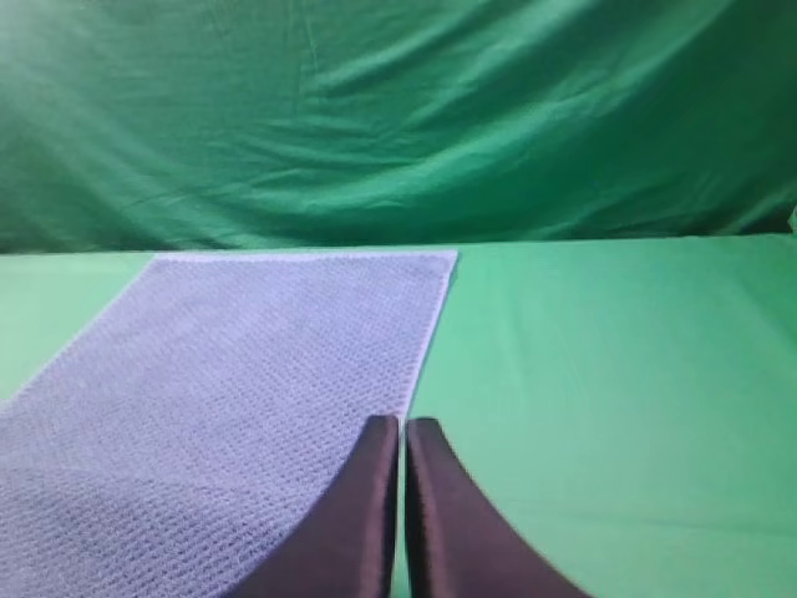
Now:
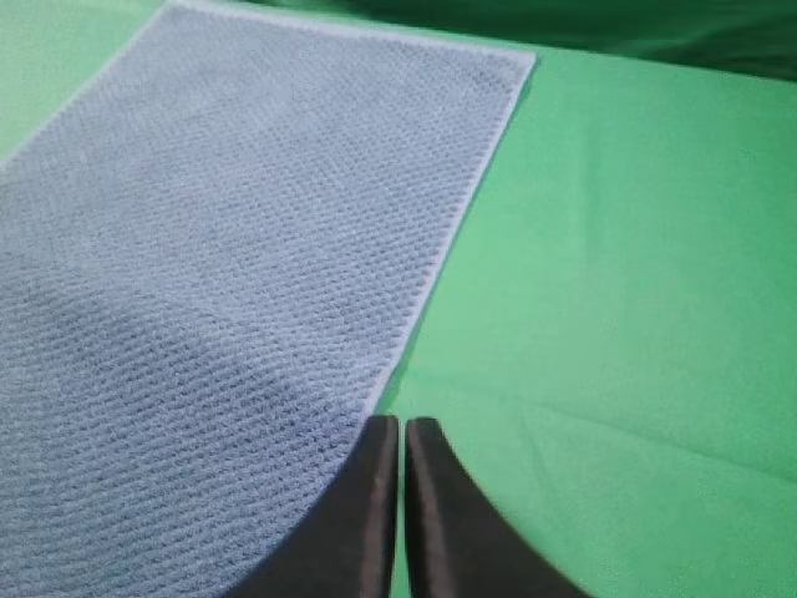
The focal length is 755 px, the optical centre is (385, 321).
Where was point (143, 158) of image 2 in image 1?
[137, 376]
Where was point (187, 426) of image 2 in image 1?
[190, 591]
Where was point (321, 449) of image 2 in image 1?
hidden
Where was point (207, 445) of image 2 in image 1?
out of view
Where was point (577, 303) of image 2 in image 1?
[530, 425]
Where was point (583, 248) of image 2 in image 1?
[527, 382]
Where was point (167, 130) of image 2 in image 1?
[156, 351]
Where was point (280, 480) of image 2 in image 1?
out of view
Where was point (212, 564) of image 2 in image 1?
out of view
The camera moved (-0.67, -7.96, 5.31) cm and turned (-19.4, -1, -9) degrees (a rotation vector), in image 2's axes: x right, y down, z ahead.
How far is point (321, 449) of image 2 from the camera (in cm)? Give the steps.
Match in image 1: hidden, so can't triangulate
Depth ≈ 40.5 cm
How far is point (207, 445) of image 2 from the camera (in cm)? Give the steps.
Match in image 1: out of view, so can't triangulate
Depth ≈ 41.2 cm
